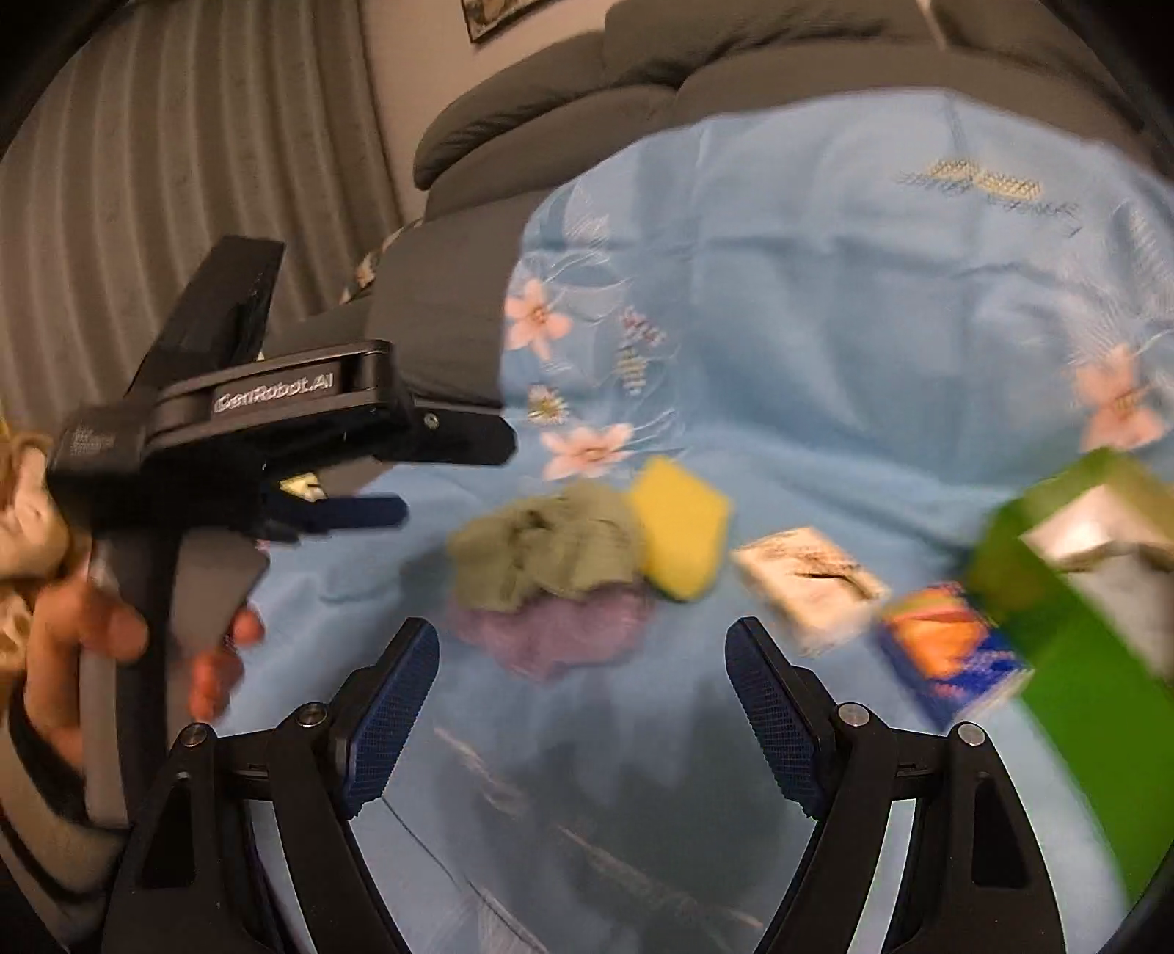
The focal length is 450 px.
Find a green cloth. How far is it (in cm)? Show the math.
Location: (577, 541)
Endpoints: (455, 578), (638, 522)
Apparent span = sqrt((638 - 455)^2 + (578 - 522)^2) = 191 px
Physical span ≈ 9.0 cm
Distance = focal length * physical span / apparent span = 450 * 9.0 / 191 = 21.2 cm
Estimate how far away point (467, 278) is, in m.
0.58
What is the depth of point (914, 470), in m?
0.29
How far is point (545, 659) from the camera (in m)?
0.21
